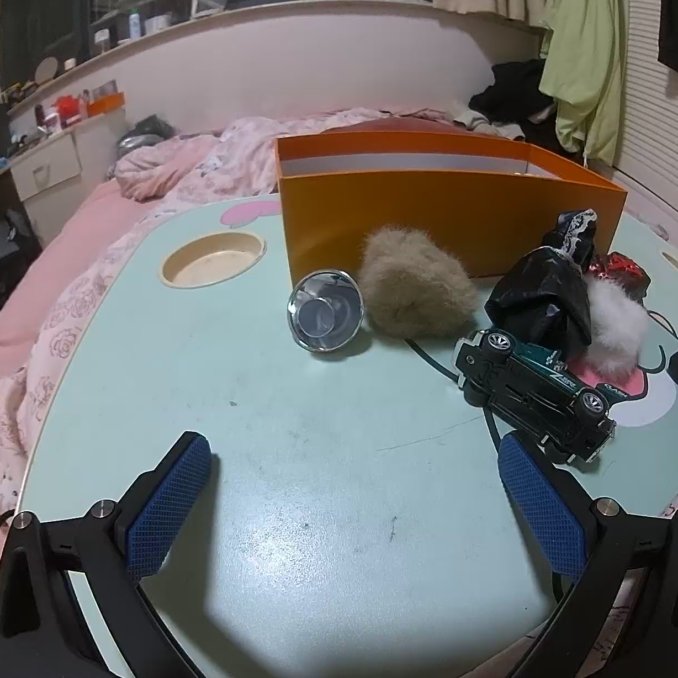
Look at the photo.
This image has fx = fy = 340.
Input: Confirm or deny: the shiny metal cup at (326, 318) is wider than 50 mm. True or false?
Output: false
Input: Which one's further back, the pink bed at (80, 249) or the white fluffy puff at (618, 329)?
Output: the pink bed
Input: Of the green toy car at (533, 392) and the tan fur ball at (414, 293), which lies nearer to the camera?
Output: the green toy car
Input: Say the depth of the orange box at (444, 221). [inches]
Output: 6 in
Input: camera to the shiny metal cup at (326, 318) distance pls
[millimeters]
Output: 138 mm
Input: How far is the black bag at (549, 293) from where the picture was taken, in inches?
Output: 5 in
